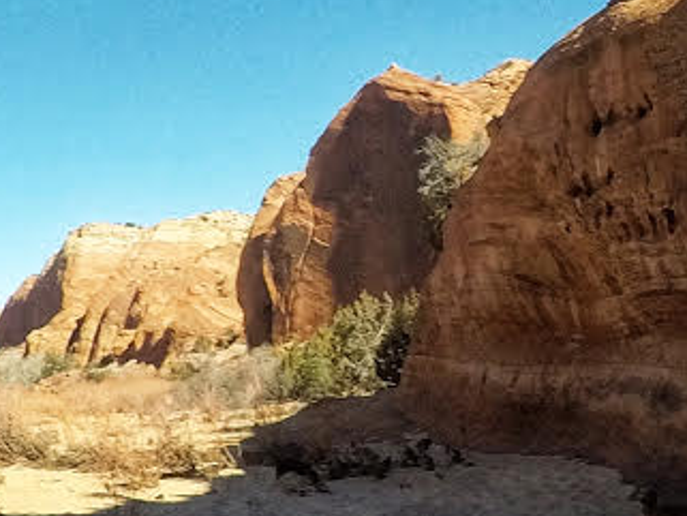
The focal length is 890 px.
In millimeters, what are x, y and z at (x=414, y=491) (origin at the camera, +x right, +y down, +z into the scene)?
(948, 3050, 11533)

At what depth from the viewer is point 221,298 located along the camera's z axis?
51550 mm

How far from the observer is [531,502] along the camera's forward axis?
10619 millimetres

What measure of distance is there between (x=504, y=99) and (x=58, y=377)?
18965mm

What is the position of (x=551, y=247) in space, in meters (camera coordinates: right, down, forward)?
(3.38, -0.17, 14.06)

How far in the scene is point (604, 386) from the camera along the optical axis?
1263 cm

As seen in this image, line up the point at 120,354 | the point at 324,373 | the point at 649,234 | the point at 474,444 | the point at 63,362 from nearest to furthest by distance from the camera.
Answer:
the point at 649,234 < the point at 474,444 < the point at 324,373 < the point at 63,362 < the point at 120,354

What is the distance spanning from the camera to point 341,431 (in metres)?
16.3

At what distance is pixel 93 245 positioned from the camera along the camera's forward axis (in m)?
66.2

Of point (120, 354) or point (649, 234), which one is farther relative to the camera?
point (120, 354)

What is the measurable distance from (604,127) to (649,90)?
104 cm

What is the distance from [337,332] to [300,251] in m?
9.24

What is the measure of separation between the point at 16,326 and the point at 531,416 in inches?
2908

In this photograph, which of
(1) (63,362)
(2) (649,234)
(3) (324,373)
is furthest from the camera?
(1) (63,362)

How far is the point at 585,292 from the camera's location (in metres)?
13.5

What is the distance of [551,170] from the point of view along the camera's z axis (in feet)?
45.2

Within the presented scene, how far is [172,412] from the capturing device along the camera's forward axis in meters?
23.6

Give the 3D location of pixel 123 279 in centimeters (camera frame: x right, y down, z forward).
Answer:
(-1452, 147, 6197)

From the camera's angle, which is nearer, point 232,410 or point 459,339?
point 459,339

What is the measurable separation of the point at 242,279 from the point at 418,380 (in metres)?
21.2

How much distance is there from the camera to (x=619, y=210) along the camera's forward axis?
12.3 metres

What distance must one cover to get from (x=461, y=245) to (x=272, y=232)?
19.9 meters

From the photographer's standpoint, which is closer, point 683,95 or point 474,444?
point 683,95
